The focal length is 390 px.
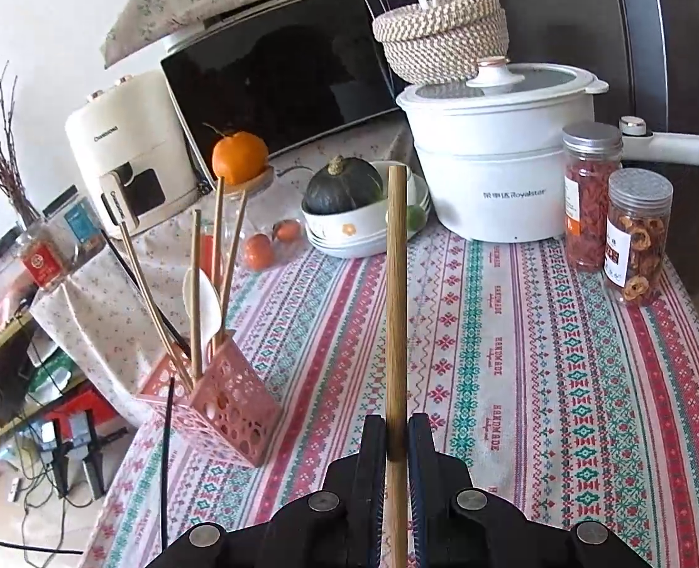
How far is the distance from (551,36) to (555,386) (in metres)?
0.59

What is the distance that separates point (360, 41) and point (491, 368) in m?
0.54

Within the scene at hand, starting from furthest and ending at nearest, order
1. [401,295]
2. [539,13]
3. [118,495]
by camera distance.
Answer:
[539,13], [118,495], [401,295]

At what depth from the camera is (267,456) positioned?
12.05 inches

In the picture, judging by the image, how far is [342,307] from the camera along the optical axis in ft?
1.41

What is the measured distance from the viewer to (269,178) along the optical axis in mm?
520

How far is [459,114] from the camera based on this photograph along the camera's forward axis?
329 mm

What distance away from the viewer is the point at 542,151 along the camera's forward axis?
0.32 meters

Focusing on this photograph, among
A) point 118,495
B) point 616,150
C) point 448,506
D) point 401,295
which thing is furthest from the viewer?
point 118,495

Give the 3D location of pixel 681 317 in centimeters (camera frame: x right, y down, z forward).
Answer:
(29.6, 2.2, 25.4)

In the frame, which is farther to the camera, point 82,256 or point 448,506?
point 82,256

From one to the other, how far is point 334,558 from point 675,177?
25.23 inches

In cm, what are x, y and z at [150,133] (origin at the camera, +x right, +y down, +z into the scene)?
(-36.6, -28.0, 60.2)

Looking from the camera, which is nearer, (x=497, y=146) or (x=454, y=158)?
(x=497, y=146)

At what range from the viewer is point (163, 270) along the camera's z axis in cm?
70.6

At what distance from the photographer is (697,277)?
54.9 cm

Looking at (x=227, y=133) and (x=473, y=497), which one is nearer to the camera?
(x=473, y=497)

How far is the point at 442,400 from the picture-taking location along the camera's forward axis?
0.29 metres

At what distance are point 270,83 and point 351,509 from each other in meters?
0.62

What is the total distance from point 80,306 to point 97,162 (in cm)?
29.8

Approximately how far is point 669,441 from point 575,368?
0.10 m

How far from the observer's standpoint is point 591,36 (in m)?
0.42

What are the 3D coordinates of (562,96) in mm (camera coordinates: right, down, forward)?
(185, -178, 286)
